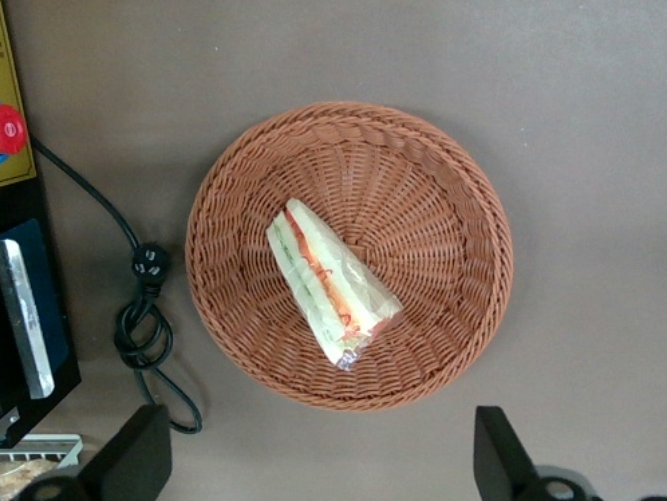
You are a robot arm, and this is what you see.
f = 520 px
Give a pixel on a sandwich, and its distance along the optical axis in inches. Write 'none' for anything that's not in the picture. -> 331,283, 16.8 inches
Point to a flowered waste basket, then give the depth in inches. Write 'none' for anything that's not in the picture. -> none
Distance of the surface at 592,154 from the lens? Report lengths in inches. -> About 18.0 inches.
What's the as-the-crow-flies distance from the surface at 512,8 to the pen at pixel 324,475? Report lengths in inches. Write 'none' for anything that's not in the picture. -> none
